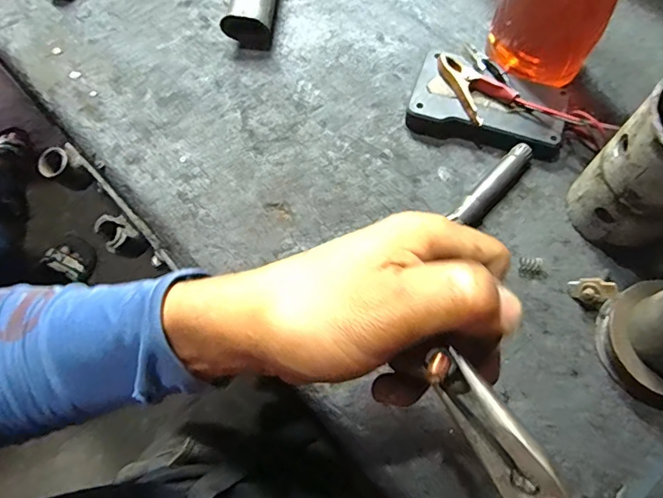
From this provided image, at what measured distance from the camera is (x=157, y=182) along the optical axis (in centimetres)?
36.1

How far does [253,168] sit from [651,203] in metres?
0.271

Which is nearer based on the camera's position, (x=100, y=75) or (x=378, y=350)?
(x=378, y=350)

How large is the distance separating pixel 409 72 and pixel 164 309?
0.291 meters

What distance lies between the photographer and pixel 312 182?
1.171 ft

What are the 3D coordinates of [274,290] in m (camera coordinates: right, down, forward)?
(-0.022, 0.016, 0.187)

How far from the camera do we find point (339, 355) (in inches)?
6.72

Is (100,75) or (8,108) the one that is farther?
(8,108)

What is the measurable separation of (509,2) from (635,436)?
30.5cm

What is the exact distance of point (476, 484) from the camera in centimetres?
26.6

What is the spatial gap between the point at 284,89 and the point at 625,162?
262 mm

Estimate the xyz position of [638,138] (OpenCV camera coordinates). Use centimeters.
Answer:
(17.0, -6.1, 24.9)

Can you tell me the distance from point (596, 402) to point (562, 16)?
258 mm

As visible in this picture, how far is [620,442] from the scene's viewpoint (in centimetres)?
27.5

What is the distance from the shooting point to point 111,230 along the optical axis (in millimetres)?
366

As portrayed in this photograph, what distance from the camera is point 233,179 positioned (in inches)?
14.27

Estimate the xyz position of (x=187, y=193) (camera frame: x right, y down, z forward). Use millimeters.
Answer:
(-108, -42, 357)

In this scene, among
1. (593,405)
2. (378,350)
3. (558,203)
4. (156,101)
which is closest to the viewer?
(378,350)

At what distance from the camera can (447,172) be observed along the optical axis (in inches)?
13.88

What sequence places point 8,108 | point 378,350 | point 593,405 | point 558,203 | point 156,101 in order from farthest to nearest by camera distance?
point 8,108, point 156,101, point 558,203, point 593,405, point 378,350

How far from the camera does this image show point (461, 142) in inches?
14.21

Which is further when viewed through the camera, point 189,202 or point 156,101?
point 156,101

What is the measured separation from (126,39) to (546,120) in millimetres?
371
